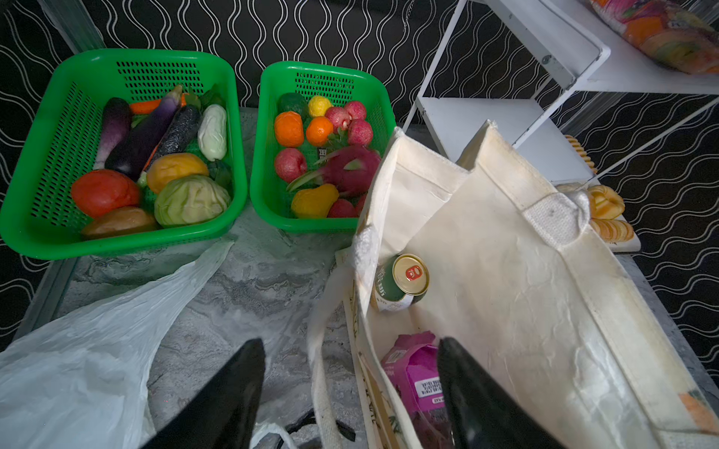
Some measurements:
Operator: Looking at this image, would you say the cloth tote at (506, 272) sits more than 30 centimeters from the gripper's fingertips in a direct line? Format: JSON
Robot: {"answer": false}
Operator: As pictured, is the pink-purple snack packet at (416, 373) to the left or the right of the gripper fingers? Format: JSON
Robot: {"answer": "right"}
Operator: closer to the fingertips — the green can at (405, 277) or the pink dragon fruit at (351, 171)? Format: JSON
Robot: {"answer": "green can"}
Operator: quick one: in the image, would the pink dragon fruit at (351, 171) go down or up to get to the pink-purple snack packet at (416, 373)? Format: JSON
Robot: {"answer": "down"}
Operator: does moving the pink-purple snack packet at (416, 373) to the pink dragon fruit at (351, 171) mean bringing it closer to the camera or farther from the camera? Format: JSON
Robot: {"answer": "farther"}
